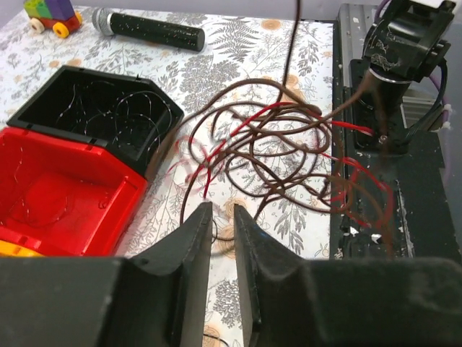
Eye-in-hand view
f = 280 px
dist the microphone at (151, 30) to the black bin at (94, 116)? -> about 22.3 cm
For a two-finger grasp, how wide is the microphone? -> about 4.1 cm
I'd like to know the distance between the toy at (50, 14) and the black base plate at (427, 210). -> about 73.4 cm
